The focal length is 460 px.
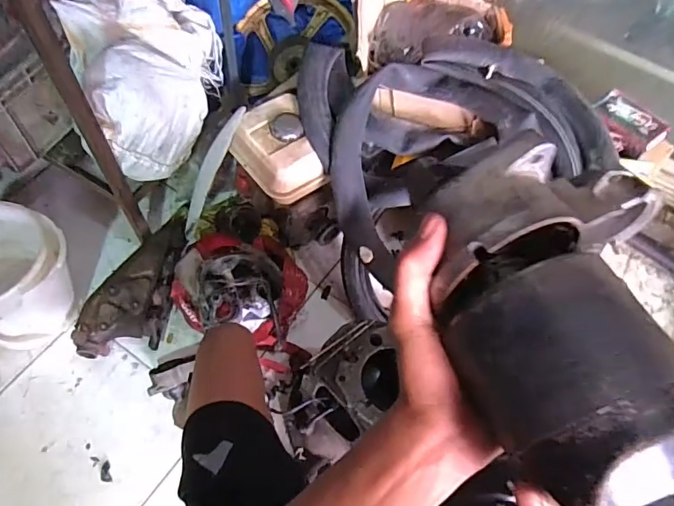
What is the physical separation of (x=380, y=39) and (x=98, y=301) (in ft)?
2.818

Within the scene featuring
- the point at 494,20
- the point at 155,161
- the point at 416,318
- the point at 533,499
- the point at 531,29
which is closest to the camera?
the point at 533,499

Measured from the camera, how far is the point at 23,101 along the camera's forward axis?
88.1 centimetres

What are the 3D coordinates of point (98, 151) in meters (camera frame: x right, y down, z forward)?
(-0.425, -0.176, 0.810)

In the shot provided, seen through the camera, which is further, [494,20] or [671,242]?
[671,242]

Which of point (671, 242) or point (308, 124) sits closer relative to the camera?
point (308, 124)

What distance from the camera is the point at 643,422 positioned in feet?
0.605

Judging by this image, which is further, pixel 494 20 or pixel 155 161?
pixel 494 20

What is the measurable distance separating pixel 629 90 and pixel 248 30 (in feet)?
3.100

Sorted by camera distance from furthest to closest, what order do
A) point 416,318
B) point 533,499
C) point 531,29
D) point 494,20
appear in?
point 531,29, point 494,20, point 416,318, point 533,499

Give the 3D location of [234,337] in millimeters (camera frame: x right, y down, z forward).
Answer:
(-167, 137, 721)

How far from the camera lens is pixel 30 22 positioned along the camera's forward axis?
0.604 meters

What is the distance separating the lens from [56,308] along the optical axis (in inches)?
33.58

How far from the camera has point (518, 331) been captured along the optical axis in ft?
0.703

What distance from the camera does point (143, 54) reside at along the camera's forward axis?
2.856 feet

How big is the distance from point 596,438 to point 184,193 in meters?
1.148

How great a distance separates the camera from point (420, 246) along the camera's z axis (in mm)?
250

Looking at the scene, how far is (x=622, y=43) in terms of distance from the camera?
114.9cm

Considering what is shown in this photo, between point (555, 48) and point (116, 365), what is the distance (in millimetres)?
1257

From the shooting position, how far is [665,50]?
1.105 meters

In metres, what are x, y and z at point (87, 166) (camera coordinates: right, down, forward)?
(-0.568, -0.192, 1.029)

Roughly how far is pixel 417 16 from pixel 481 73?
0.203 metres

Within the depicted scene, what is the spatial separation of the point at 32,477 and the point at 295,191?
2.531ft
